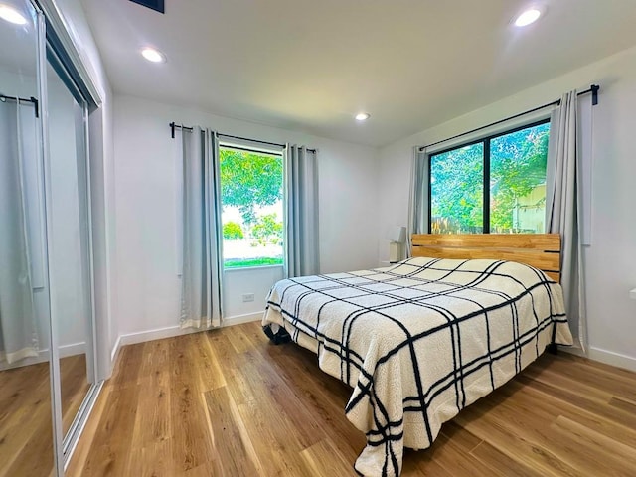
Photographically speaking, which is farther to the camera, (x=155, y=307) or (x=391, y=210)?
(x=391, y=210)

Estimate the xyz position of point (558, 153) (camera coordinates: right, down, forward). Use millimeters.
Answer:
(2118, -747, 2279)

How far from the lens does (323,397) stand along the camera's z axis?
5.74ft

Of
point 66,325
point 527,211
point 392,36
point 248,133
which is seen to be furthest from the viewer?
point 248,133

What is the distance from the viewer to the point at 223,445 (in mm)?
1350

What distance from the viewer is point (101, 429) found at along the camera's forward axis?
4.77 feet

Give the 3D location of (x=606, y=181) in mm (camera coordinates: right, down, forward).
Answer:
(2368, -469, 2127)

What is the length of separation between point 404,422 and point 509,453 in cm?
56

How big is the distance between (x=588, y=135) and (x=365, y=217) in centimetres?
259

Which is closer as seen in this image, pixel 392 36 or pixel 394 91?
pixel 392 36

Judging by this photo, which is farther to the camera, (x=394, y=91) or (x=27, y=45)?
(x=394, y=91)

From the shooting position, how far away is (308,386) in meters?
1.89

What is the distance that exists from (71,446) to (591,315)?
370 cm

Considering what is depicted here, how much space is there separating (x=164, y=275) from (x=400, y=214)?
10.6 feet

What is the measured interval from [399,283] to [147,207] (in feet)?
8.67

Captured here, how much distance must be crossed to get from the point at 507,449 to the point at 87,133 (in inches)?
130

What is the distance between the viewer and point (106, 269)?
202 cm

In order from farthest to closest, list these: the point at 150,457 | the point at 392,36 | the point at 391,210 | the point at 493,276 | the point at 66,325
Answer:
the point at 391,210 > the point at 493,276 > the point at 392,36 > the point at 66,325 > the point at 150,457

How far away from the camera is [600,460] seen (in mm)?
1233

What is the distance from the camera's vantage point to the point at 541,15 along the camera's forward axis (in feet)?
5.43

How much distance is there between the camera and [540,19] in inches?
66.4

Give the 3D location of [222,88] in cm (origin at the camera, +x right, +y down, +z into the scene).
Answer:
(-92, -143, 248)

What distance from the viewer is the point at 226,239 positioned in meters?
3.20
